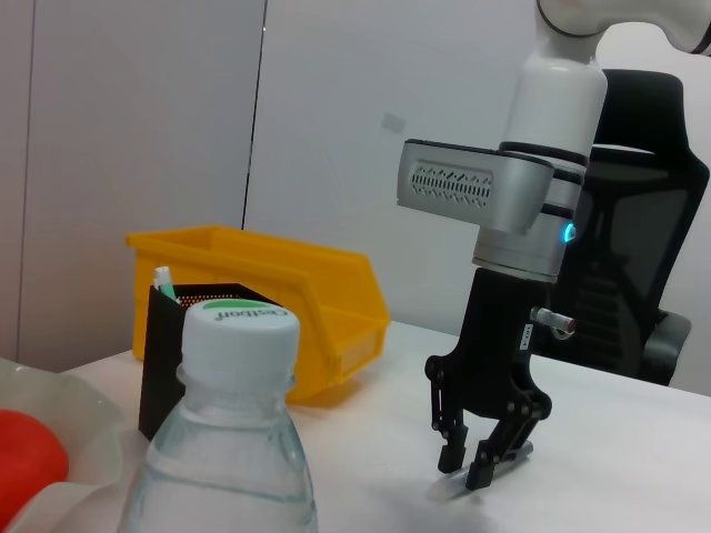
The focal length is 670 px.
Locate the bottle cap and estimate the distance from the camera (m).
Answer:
(238,322), 0.178 m

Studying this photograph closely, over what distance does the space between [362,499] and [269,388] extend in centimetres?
28.9

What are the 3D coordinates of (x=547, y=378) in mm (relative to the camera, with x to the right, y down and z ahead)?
(220, 121, 750)

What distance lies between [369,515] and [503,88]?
0.591 metres

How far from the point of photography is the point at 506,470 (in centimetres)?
51.2

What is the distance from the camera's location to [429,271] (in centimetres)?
90.7

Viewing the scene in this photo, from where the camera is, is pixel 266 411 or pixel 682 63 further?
pixel 682 63

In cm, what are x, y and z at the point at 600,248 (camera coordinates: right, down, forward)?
(64.8, -5.4, 174.5)

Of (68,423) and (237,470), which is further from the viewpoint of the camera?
(68,423)

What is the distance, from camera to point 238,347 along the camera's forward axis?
17.4cm

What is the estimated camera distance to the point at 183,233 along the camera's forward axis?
2.190ft

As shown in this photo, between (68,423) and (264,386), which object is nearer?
(264,386)

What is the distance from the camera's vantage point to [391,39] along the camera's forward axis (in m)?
0.867

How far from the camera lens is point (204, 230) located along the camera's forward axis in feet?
2.305

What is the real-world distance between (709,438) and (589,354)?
3.498 feet

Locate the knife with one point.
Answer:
(506, 468)

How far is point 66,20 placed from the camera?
579 millimetres

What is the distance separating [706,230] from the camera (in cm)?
176.9

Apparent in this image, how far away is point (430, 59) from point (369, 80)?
0.271 feet
